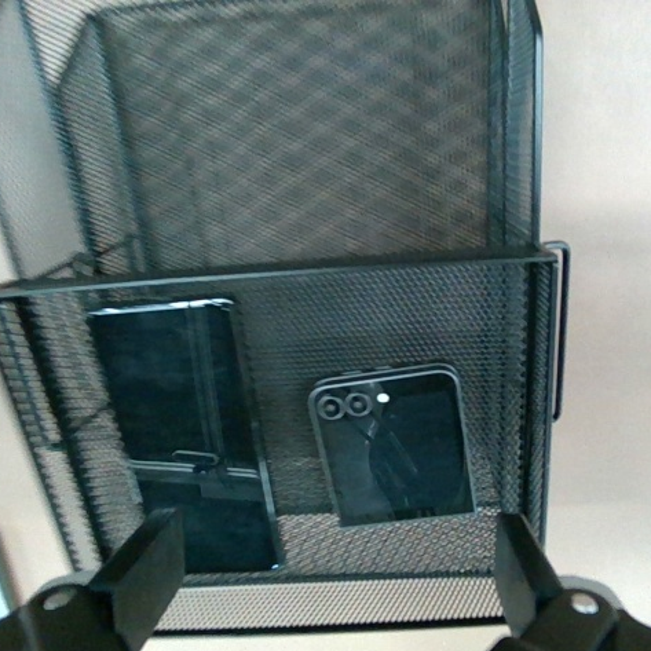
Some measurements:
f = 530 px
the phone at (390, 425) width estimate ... 73 millimetres
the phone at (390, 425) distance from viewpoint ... 268 millimetres
